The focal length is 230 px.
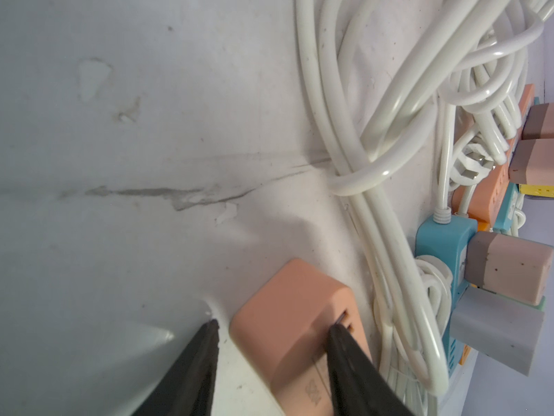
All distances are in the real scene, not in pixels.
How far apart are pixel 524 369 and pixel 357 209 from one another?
20.1 centimetres

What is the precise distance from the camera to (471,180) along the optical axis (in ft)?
0.680

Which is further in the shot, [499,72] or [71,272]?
[499,72]

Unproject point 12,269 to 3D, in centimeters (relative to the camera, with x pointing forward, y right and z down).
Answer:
(6.0, -6.8, 1.5)

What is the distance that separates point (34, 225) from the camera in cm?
6.1

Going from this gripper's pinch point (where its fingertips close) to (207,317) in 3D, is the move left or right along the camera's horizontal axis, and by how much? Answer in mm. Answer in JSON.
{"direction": "left", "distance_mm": 28}

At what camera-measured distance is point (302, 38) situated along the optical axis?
9.4 centimetres

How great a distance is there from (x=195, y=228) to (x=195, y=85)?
0.153 ft

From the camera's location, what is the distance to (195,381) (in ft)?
0.223

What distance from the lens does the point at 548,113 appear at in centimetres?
25.3

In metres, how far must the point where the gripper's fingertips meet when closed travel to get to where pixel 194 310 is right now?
0.035

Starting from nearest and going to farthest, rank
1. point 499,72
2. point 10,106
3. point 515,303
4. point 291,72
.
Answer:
point 10,106 → point 291,72 → point 499,72 → point 515,303

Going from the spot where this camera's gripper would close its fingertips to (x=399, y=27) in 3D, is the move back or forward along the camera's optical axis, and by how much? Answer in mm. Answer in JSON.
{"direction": "forward", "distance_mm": 40}

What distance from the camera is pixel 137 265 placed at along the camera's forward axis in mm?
78

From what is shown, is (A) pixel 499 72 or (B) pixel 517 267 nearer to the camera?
(A) pixel 499 72

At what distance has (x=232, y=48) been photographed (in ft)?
0.269

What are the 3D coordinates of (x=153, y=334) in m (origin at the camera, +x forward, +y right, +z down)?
(0.085, -0.045, 0.043)

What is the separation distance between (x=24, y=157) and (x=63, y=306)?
40mm

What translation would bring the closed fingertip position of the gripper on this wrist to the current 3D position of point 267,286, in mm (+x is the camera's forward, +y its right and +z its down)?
(14, -4, -15)

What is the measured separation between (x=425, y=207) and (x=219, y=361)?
0.662ft

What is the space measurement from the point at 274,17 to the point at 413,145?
6.9 centimetres

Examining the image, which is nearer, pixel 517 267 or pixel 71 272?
pixel 71 272

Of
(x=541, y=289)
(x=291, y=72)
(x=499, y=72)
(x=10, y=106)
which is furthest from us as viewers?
(x=541, y=289)

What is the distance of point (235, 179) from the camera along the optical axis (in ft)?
0.305

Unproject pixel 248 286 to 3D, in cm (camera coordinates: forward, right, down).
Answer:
(10.7, -1.3, 3.4)

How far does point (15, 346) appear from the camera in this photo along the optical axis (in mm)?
63
